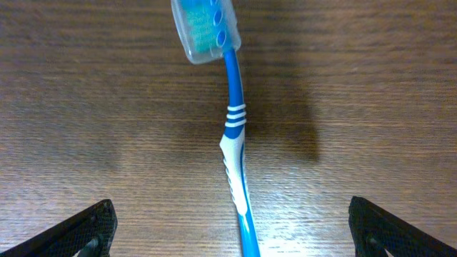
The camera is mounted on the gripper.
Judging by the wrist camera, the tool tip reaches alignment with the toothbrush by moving up.
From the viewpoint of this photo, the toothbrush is 9.3 centimeters away.
